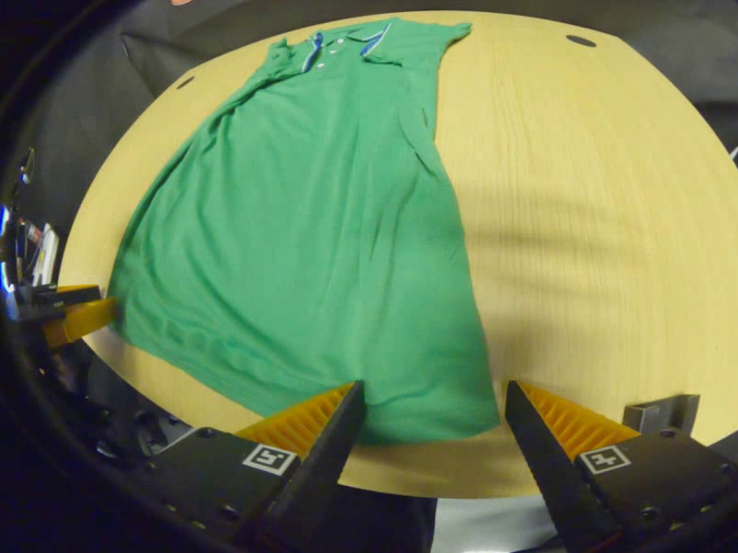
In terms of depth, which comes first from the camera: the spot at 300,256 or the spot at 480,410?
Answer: spot at 480,410
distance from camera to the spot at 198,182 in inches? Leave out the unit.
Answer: 8.4
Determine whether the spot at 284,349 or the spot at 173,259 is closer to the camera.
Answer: spot at 284,349
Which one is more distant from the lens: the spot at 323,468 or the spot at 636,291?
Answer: spot at 636,291
